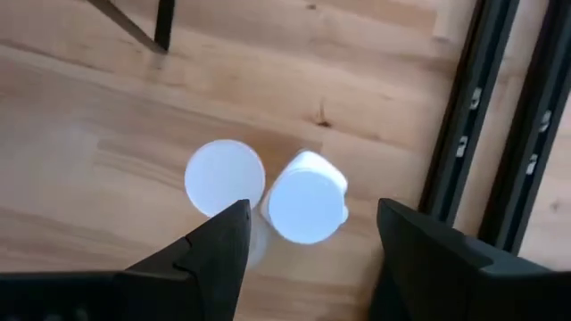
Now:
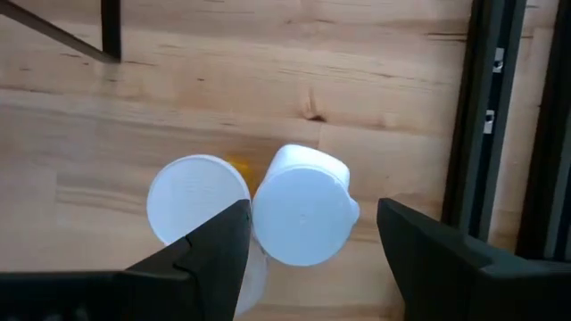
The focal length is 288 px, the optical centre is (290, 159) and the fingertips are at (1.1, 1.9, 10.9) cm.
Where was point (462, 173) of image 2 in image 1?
[435, 187]
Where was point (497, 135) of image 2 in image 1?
[466, 160]
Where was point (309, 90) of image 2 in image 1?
[320, 100]
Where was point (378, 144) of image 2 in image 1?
[372, 152]
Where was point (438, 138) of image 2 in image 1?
[420, 154]
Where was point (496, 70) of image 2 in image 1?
[472, 107]
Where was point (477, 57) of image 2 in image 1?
[460, 95]
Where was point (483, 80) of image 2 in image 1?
[461, 112]
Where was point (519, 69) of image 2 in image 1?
[491, 109]
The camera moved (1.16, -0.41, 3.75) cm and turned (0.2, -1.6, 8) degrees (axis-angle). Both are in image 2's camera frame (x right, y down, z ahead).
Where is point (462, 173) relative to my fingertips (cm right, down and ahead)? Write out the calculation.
Same point in image 1: (435, 187)
Lens distortion: small
Corrected for the turn = (435, 187) rotated by (-0.2, 1.6, -8) degrees = (448, 167)
Shift in x = 448 - 462 = -14 px
Pixels from centre = 448 - 290 = 158 px
Depth = (focal length * move right - pixels from centre * move ahead) / shift = (288 * 1.16 - 158 * 3.75) / (-14) = (334.08 - 592.5) / (-14) = -258.42 / (-14) = 18.5 cm
Right of the camera = (x - centre x) * depth / focal length = (462 - 290) * 18.5 / 288 = 11.0 cm
Down from the camera = (y - centre y) * depth / focal length = (173 - 159) * 18.5 / 288 = 0.9 cm
Offset = (right, down, depth) - fingertips = (11.0, 0.9, 18.5) - (1.1, 1.9, 10.9) = (9.9, -1.0, 7.6) cm
Between the fingers? no
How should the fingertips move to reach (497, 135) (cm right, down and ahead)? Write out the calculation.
Same point in image 1: (466, 160)
Lens distortion: small
Corrected for the turn = (466, 160) rotated by (-0.2, 1.6, -8) degrees = (476, 136)
Shift in x = 476 - 497 = -21 px
Pixels from centre = 476 - 290 = 186 px
Depth = (focal length * move right - pixels from centre * move ahead) / shift = (288 * 1.16 - 186 * 3.75) / (-21) = (334.08 - 697.5) / (-21) = -363.42 / (-21) = 17.3 cm
Right of the camera ~ 12.6 cm
Down from the camera ~ -1.4 cm
Offset = (right, down, depth) - fingertips = (12.6, -1.4, 17.3) - (1.1, 1.9, 10.9) = (11.5, -3.3, 6.4) cm
Between the fingers? no
